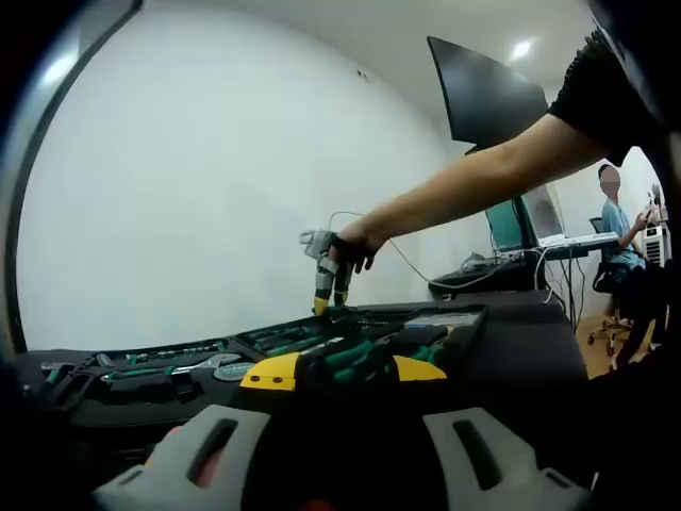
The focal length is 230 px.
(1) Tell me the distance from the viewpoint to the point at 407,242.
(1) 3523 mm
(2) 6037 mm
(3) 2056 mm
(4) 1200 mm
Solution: (4)
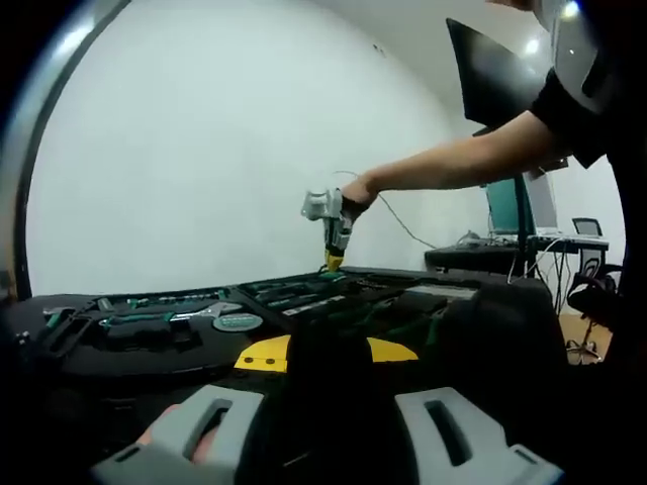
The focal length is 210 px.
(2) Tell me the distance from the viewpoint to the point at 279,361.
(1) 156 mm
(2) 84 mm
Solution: (2)
